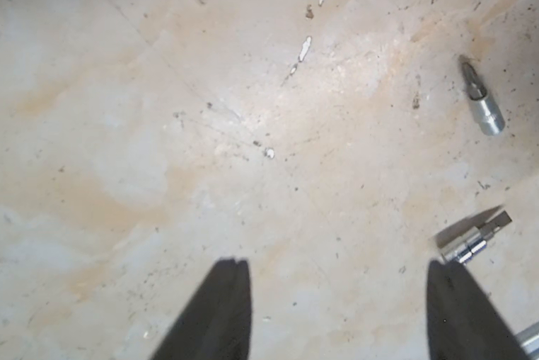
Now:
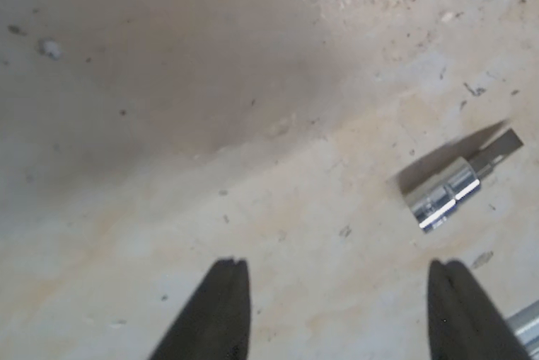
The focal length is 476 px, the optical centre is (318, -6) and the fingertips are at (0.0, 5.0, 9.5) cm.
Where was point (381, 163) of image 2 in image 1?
[427, 227]
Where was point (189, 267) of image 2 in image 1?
[312, 285]
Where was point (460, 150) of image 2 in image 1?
[474, 222]
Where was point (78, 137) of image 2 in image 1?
[271, 201]
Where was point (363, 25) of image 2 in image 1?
[425, 146]
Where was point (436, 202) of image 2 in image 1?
[459, 253]
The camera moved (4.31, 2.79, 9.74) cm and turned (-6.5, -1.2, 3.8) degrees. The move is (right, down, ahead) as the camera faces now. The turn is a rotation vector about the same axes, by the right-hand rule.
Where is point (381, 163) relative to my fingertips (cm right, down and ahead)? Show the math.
In image 1: (427, 227)
Lens distortion: small
Without the rotation = (427, 227) rotated by (6.5, 1.2, -3.8) degrees = (445, 157)
Disparity in x = 445 − 381 = 64 px
Pixels from centre = 445 − 318 = 127 px
Depth = (focal length × move right − pixels from centre × move ahead) ÷ disparity = (476 × 4.31 − 127 × 9.74) ÷ 64 = (2051.56 − 1236.98) ÷ 64 = 814.58 ÷ 64 = 12.7 cm
Right of the camera ≈ 1.7 cm
Down from the camera ≈ 4.2 cm
From the fingertips = (right, down, depth) − fingertips = (1.7, 4.2, 12.7) − (0.0, 5.0, 9.5) = (1.7, -0.8, 3.2) cm
Between the fingers? no
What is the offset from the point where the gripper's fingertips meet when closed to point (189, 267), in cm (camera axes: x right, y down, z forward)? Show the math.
In image 1: (312, 285)
Lens distortion: small
Without the rotation = (312, 285) rotated by (6.5, 1.2, -3.8) degrees = (338, 215)
Disparity in x = 338 − 189 = 149 px
Pixels from centre = 338 − 318 = 20 px
Depth = (focal length × move right − pixels from centre × move ahead) ÷ disparity = (476 × 4.31 − 20 × 9.74) ÷ 149 = (2051.56 − 194.8) ÷ 149 = 1856.76 ÷ 149 = 12.5 cm
Right of the camera ≈ -3.4 cm
Down from the camera ≈ 6.7 cm
From the fingertips = (right, down, depth) − fingertips = (-3.4, 6.7, 12.5) − (0.0, 5.0, 9.5) = (-3.4, 1.7, 3.0) cm
Between the fingers? no
